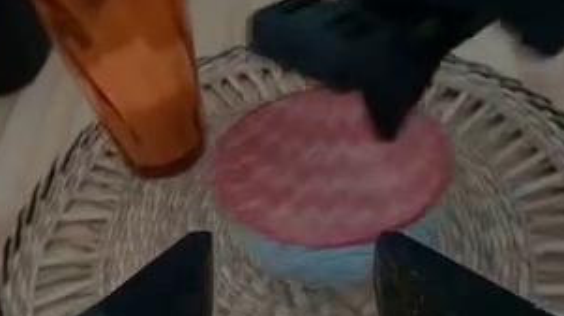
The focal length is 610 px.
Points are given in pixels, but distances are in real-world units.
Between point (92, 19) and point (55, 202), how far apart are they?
15.1 centimetres

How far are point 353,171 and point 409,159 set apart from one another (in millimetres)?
30

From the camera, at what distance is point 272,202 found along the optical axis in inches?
12.20

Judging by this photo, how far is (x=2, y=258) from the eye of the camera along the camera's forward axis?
1.225ft

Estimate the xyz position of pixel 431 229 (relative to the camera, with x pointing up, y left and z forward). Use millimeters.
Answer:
(-41, -86, 356)

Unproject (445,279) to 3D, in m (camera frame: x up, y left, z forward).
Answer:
(-0.017, -0.022, 0.085)

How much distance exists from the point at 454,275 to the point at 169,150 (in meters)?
0.321

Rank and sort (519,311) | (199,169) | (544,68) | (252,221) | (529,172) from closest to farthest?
(519,311), (252,221), (529,172), (199,169), (544,68)

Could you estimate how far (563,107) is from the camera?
0.420 meters

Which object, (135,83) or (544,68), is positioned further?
(544,68)

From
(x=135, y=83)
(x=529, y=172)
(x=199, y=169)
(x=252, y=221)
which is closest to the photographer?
(x=252, y=221)

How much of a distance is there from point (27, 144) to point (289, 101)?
0.724 ft

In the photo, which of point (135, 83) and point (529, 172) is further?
point (529, 172)

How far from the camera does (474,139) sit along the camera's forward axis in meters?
0.402

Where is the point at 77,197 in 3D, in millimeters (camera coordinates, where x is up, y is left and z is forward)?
(-27, 139, 405)

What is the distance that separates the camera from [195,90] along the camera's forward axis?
38.3 cm

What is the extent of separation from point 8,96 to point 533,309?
0.498 meters

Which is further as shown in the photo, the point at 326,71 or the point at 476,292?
the point at 326,71

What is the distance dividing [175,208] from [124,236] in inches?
1.43

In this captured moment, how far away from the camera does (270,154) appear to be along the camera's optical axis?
334mm

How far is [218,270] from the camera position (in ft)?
1.156

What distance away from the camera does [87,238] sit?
14.96 inches

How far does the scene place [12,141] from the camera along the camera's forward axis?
45.5 centimetres
